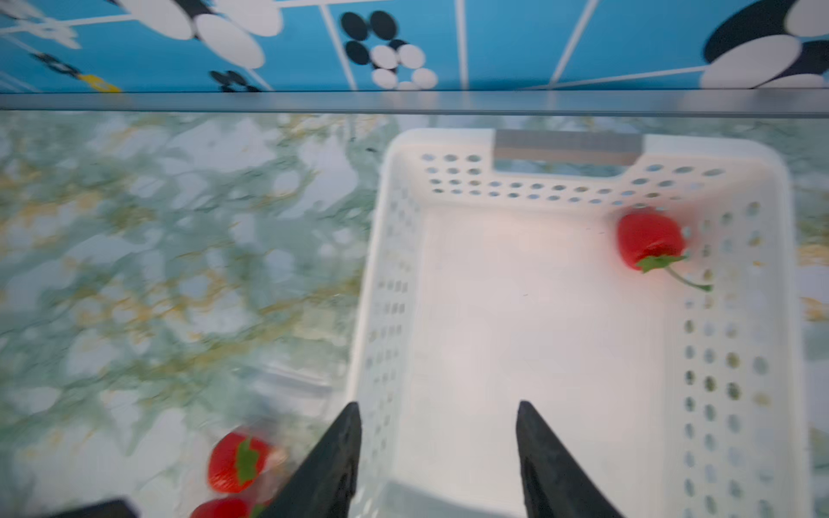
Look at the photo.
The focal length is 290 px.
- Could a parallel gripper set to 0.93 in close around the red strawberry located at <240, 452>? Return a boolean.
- False
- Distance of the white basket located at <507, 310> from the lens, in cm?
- About 22.7 cm
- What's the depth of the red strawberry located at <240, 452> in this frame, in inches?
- About 8.9 in
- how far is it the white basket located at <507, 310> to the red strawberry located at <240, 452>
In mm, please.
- About 234 mm
